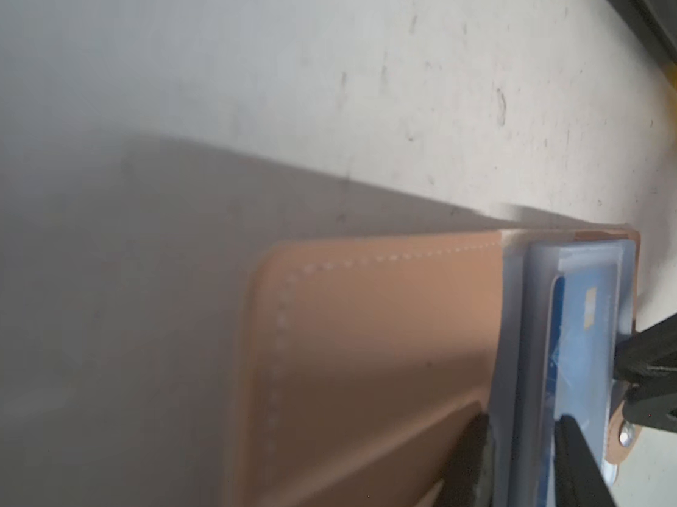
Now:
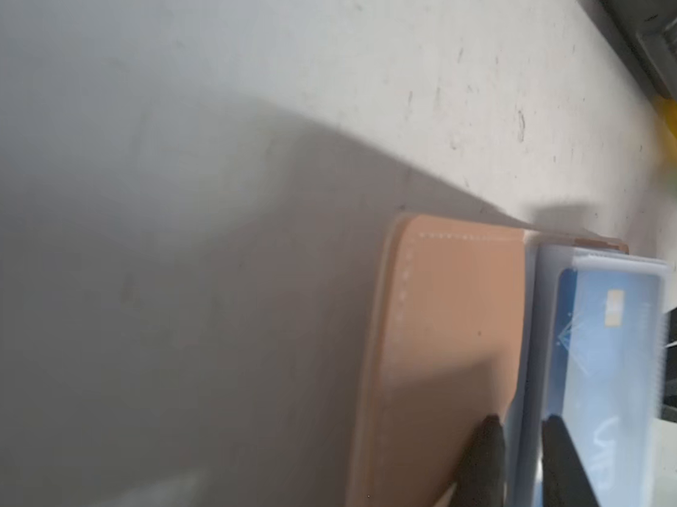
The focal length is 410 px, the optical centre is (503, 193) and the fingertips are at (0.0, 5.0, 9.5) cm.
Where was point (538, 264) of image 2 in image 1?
[527, 267]
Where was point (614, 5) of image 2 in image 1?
out of view
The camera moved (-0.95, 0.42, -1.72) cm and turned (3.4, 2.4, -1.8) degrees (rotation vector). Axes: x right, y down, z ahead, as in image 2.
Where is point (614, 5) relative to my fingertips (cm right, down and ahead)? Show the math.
In image 1: out of view, so can't triangulate
Depth by eye ≈ 15.0 cm
Right of the camera ≈ 4.1 cm
Down from the camera ≈ -6.5 cm
From the fingertips = (right, down, depth) − fingertips = (4.1, -6.5, 15.0) − (0.0, 5.0, 9.5) = (4.1, -11.5, 5.5) cm
Between the fingers? no
